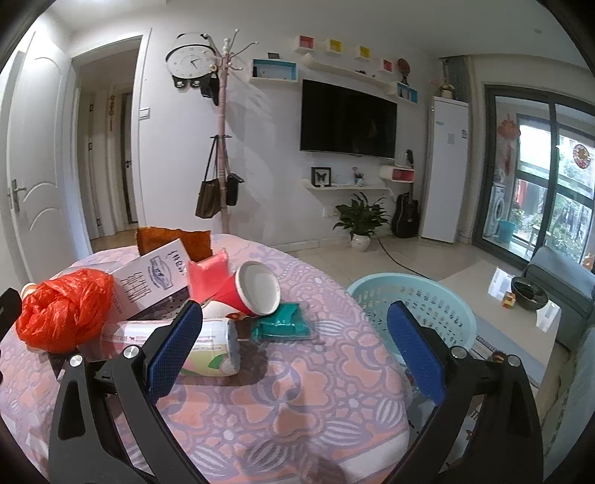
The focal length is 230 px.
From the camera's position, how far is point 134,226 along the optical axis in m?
2.60

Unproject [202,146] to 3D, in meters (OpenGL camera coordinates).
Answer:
(-0.684, 0.697, -1.466)

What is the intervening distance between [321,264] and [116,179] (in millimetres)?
2801

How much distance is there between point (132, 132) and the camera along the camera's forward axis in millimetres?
1213

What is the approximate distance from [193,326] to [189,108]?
173.9 cm

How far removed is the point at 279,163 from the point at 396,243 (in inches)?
57.01

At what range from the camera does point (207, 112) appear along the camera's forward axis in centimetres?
137.8

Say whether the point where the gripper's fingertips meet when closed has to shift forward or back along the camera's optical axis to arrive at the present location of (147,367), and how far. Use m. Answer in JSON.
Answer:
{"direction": "back", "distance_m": 0.073}

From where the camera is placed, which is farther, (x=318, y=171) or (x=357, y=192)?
(x=357, y=192)

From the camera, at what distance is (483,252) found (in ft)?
6.90

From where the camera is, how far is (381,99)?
5.813 ft

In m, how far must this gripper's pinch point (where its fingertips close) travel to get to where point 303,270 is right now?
0.19

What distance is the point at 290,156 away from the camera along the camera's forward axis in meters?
1.75

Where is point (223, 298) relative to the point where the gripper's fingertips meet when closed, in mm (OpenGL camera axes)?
(-63, -11, -55)

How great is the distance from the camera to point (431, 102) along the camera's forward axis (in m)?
2.05

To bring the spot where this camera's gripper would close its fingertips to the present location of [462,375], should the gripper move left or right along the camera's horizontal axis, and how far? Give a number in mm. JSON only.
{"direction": "right", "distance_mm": 51}

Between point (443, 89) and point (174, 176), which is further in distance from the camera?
point (443, 89)

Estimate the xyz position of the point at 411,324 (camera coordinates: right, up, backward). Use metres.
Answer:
(0.047, -0.034, -0.082)

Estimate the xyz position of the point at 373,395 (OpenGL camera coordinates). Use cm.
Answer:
(6.1, -12.2, -14.6)

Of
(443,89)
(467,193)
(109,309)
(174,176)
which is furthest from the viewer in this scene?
(467,193)

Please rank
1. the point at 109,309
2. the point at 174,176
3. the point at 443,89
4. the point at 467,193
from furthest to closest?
the point at 467,193, the point at 443,89, the point at 174,176, the point at 109,309

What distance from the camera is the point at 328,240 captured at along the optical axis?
216.4cm

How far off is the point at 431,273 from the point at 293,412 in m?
1.96

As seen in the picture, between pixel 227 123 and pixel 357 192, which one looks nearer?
pixel 227 123

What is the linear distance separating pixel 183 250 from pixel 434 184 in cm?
255.7

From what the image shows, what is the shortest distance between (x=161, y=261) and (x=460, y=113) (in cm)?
276.0

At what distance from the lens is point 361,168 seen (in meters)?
2.03
